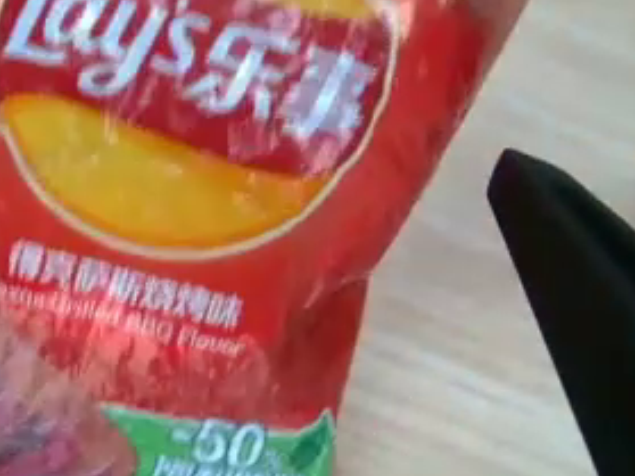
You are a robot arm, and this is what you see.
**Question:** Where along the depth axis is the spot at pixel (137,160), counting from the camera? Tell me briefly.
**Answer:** Depth: 0.140 metres.

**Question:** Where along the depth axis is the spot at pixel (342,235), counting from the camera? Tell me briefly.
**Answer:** Depth: 0.156 metres.

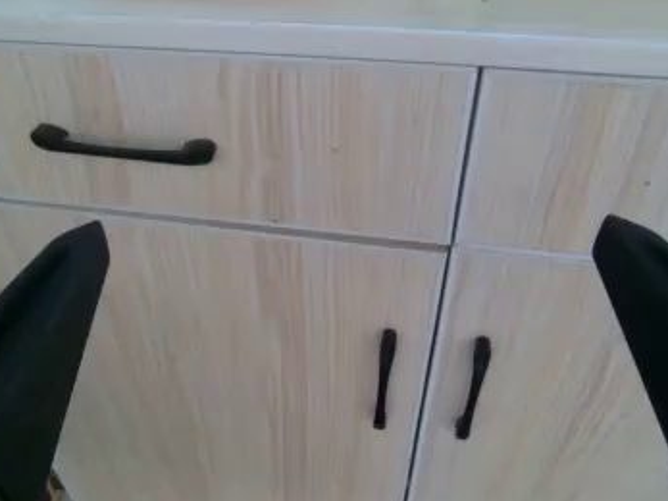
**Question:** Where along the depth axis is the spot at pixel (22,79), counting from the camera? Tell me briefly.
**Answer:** Depth: 0.404 metres.

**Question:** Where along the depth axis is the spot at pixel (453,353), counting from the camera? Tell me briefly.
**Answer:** Depth: 0.520 metres.

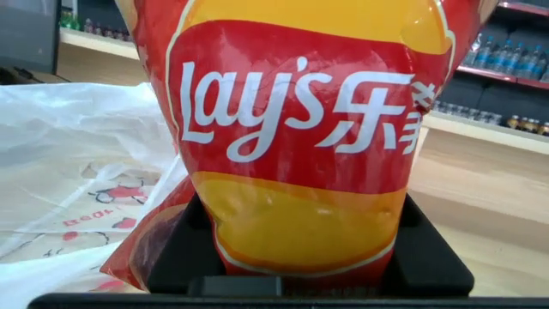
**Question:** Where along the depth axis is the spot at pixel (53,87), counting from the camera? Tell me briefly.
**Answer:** Depth: 0.327 metres.

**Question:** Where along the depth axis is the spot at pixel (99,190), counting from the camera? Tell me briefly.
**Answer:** Depth: 0.385 metres.

